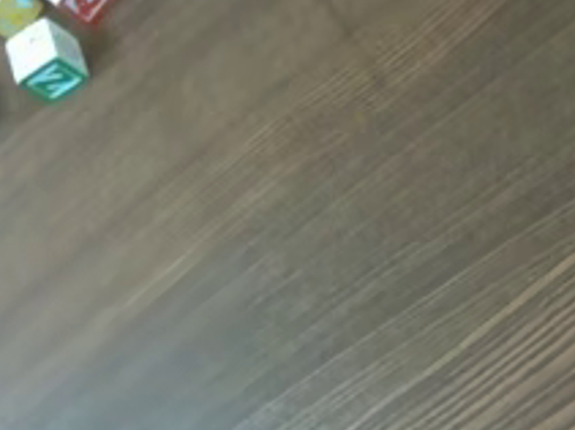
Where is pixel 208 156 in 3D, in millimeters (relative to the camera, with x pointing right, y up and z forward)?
(-40, 31, 483)

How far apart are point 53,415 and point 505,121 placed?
277 millimetres

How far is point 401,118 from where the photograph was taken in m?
0.436

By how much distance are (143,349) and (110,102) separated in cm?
15.0

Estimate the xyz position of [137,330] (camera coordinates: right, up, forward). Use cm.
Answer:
(-7.5, -6.0, 47.2)

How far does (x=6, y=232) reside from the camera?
53.4 cm

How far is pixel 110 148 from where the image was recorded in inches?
20.35

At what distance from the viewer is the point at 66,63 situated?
0.525 metres

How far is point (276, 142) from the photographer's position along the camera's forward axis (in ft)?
1.530

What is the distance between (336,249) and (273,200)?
1.81 inches

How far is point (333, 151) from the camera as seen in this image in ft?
1.472

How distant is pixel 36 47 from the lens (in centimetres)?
52.5

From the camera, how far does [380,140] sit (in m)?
0.438

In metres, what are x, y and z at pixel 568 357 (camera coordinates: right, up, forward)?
(0.120, -0.061, 0.366)

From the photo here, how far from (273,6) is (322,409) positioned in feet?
0.729

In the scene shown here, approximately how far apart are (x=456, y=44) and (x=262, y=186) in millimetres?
122

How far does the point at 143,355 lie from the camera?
46.6cm
